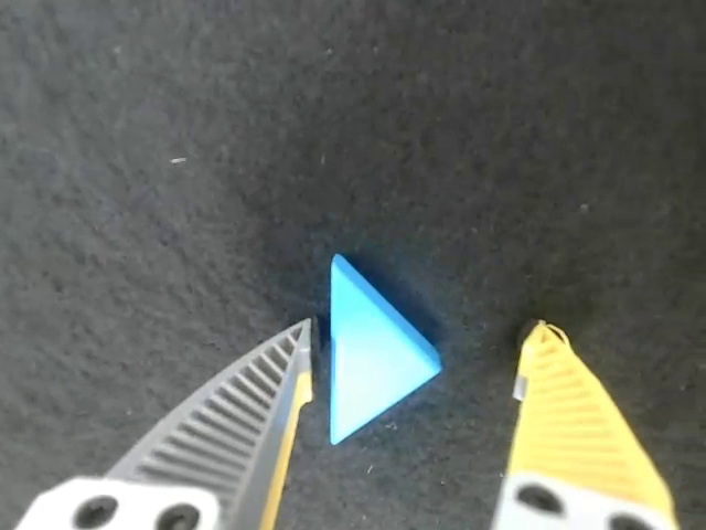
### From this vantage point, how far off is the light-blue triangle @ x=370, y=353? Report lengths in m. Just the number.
0.110

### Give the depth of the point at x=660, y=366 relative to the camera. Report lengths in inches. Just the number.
4.5

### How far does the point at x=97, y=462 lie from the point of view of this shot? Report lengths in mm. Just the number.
135

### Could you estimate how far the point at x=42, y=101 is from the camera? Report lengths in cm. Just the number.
9.9

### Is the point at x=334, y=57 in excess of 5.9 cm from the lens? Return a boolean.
true

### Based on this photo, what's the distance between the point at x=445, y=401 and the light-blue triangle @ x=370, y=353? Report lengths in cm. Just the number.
2.6

